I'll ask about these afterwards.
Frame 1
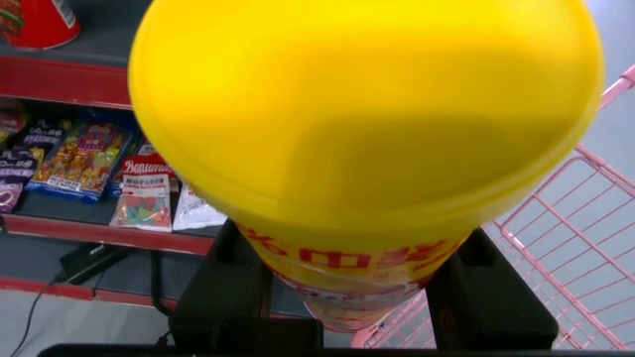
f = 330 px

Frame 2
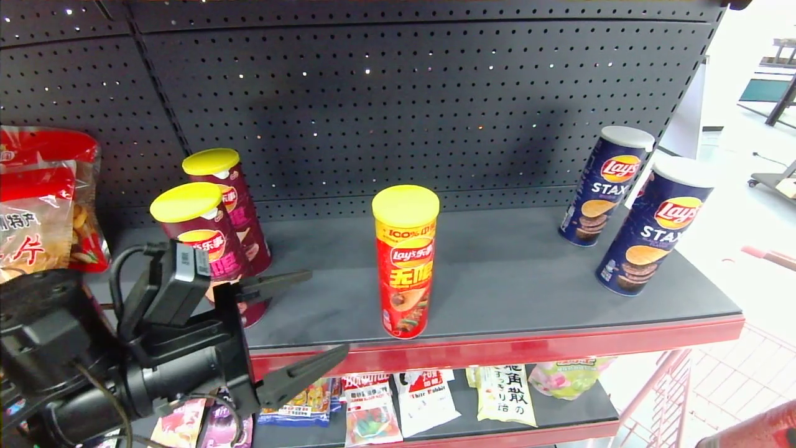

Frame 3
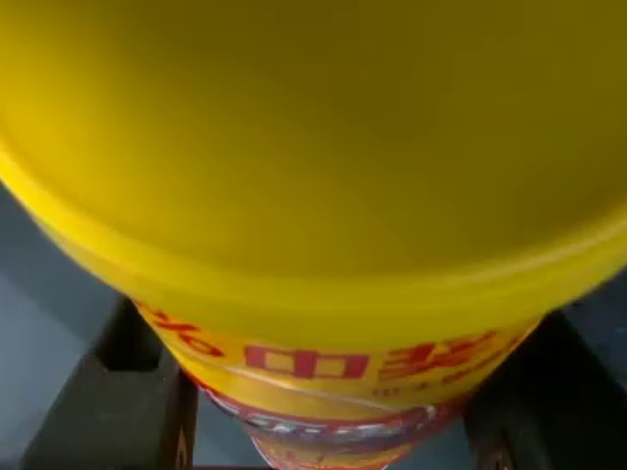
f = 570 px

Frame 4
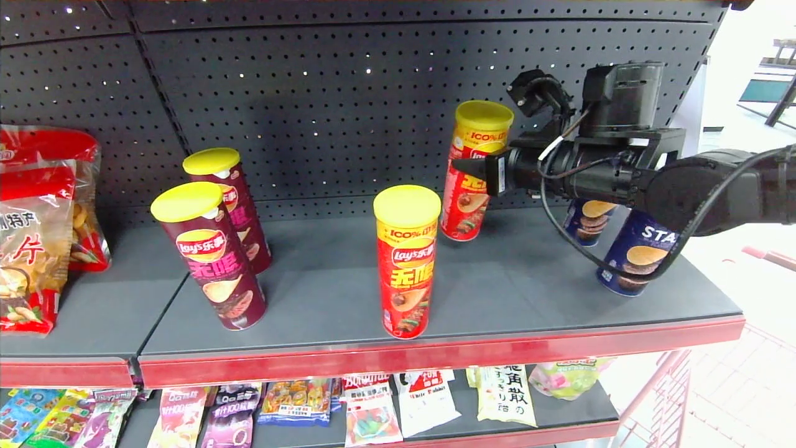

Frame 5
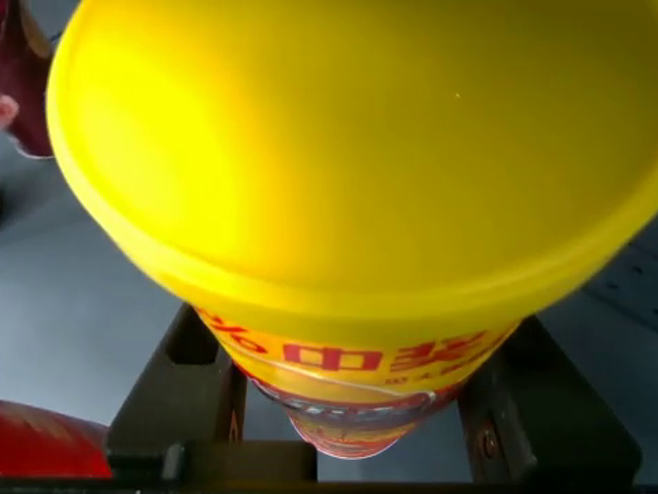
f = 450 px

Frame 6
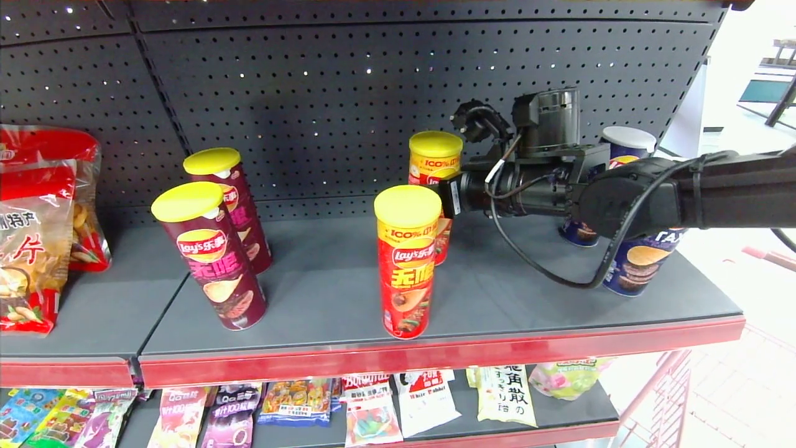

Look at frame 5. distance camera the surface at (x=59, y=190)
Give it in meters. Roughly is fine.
Close to 0.32 m.

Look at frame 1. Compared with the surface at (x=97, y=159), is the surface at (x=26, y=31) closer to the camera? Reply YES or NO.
YES

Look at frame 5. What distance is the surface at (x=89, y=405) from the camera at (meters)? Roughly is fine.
It's 0.25 m away.

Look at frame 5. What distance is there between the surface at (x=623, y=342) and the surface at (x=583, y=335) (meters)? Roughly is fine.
Best guess: 0.02 m.

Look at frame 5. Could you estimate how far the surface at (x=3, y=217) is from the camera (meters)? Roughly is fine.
It's 0.31 m away.

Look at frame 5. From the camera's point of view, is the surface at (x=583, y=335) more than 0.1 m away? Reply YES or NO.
YES

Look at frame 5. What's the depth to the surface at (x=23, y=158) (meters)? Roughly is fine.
Depth: 0.34 m.

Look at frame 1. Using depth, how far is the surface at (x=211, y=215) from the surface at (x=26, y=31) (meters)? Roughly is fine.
Somewhere around 0.43 m.

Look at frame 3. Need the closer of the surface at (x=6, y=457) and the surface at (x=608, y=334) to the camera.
The surface at (x=6, y=457) is nearer the lens.

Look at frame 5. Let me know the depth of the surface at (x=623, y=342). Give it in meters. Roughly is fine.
Looks like 0.27 m.

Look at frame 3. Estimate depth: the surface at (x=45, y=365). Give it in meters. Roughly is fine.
It's roughly 0.30 m from the lens.

